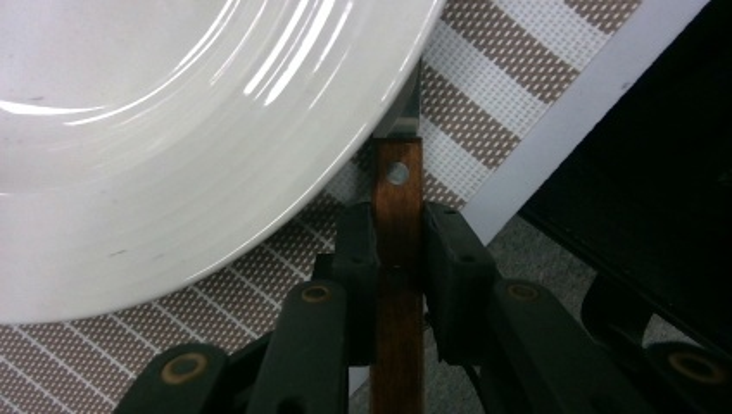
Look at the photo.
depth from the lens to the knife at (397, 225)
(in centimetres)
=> Estimated at 9.0cm.
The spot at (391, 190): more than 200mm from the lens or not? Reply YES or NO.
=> NO.
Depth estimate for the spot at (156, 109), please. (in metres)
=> Roughly 0.094m from the viewpoint.
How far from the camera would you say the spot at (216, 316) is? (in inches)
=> Depth: 4.6in.
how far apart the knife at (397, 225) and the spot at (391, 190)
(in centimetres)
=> My estimate is 0.8cm.
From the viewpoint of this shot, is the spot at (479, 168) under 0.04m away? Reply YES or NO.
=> NO.
